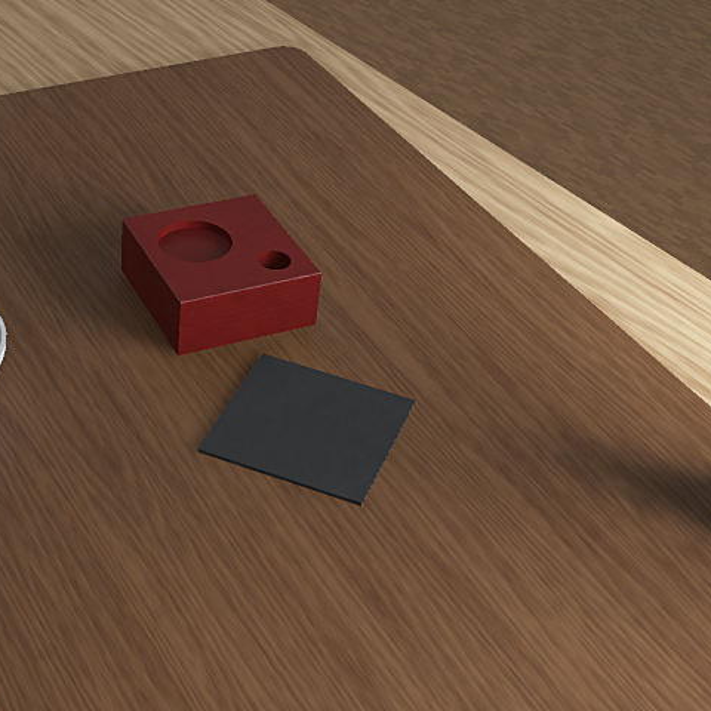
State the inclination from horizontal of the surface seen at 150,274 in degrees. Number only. 89
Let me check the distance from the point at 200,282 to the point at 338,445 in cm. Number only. 11
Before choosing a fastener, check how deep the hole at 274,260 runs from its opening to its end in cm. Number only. 1
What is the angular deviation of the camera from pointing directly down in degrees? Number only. 53
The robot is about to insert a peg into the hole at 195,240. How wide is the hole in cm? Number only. 4
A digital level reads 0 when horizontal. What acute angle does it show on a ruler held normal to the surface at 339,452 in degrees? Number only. 90
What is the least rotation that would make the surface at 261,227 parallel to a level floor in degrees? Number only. 0
